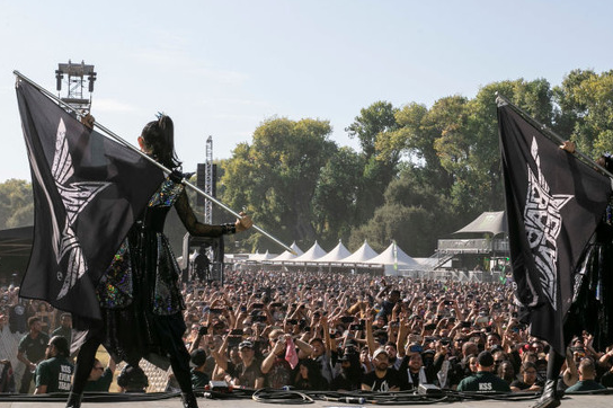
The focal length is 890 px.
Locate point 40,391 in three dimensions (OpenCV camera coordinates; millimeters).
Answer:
(-2131, 1504, 7257)

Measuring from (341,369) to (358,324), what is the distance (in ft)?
15.0

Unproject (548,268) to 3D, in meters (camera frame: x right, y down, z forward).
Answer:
(1.50, 0.40, 5.48)

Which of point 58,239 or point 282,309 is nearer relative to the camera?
point 58,239

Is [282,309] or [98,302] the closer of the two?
[98,302]

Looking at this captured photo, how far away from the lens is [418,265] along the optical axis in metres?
51.4

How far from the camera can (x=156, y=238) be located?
16.8ft

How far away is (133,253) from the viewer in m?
5.09

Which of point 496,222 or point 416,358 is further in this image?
point 496,222

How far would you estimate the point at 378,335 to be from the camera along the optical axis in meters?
11.6

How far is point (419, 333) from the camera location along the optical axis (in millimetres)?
12974

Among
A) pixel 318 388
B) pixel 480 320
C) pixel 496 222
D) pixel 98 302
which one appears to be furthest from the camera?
pixel 496 222

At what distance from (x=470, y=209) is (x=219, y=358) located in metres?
71.6

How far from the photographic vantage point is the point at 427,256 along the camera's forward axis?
76.1 metres

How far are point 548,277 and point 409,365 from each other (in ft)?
12.9

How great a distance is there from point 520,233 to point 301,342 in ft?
12.3

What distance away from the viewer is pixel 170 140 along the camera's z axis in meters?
5.28

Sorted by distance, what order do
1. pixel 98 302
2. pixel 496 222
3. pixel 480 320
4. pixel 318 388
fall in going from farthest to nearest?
pixel 496 222 → pixel 480 320 → pixel 318 388 → pixel 98 302

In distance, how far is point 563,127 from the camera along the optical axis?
72.6 metres

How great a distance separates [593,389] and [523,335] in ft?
20.6

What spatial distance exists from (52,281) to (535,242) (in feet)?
9.59

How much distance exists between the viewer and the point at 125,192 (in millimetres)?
5033

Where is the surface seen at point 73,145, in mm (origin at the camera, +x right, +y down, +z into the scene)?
(-1326, -331, 5167)
